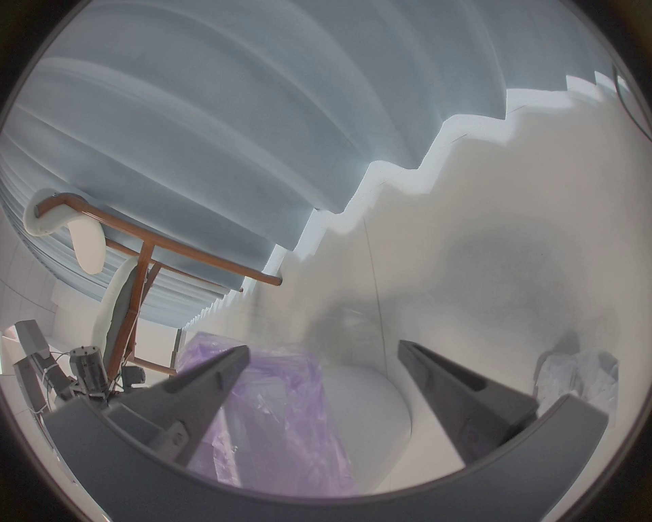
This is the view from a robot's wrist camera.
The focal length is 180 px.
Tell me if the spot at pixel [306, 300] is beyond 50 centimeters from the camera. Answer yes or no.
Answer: No.
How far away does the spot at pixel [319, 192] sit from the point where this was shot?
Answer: I'd say 35.2 centimeters.
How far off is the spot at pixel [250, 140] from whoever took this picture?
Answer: Depth: 24.6 centimeters.
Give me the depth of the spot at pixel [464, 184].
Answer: The depth is 24.3 centimeters.
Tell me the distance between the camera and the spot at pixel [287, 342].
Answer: 41.3 centimeters, roughly.
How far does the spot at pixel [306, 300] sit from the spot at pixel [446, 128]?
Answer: My estimate is 51.4 centimeters.
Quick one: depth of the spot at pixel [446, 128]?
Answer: I'd estimate 27.6 centimeters.
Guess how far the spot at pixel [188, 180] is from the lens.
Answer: Looks like 30.0 centimeters.
